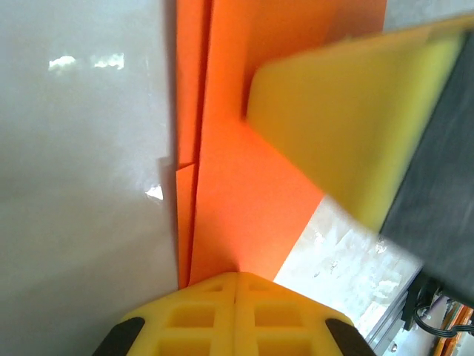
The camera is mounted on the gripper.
tool-frame planar fingertip move to the orange sheet at [255, 202] ... 1 cm to the right, 3 cm up
the orange sheet at [255, 202] range from camera ... 9 cm
